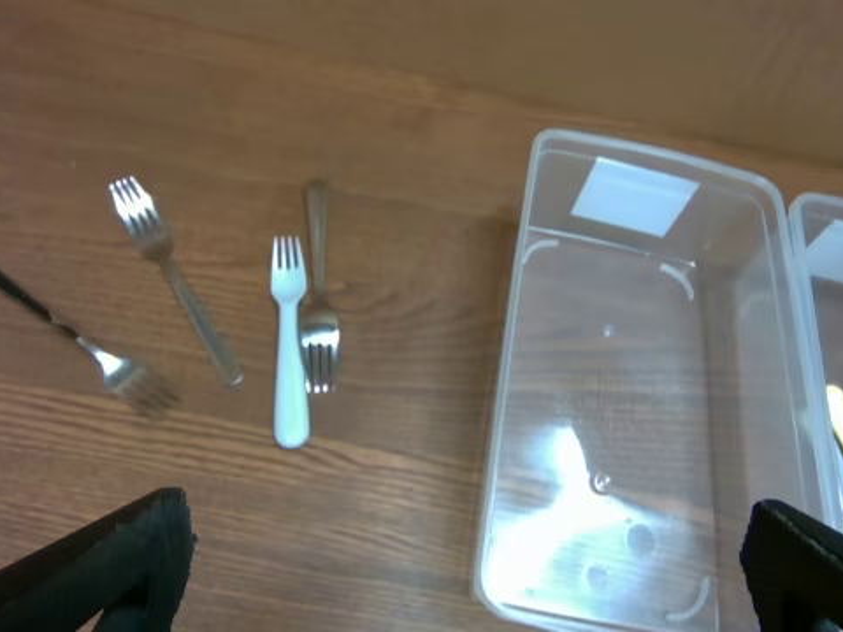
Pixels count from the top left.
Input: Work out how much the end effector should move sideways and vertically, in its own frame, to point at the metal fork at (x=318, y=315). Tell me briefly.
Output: Move 111 mm to the left and 109 mm down.
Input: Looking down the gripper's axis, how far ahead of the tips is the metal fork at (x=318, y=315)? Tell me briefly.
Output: It's 302 mm.
